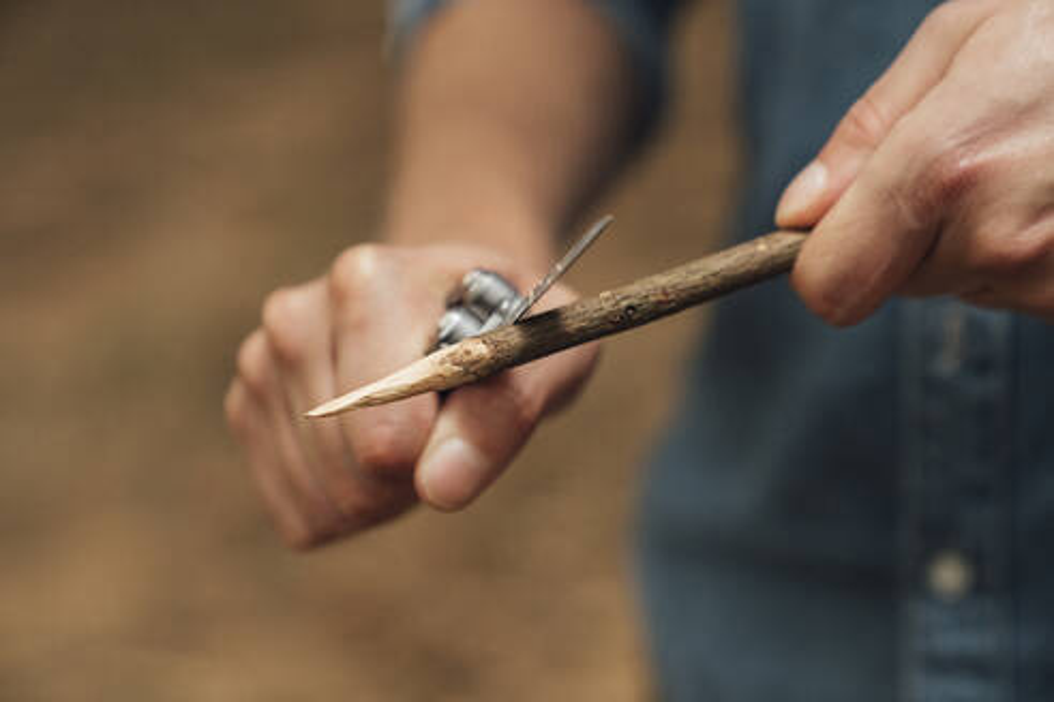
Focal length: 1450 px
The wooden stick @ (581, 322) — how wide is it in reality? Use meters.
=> 0.012 m
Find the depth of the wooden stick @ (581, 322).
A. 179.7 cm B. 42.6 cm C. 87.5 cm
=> B.
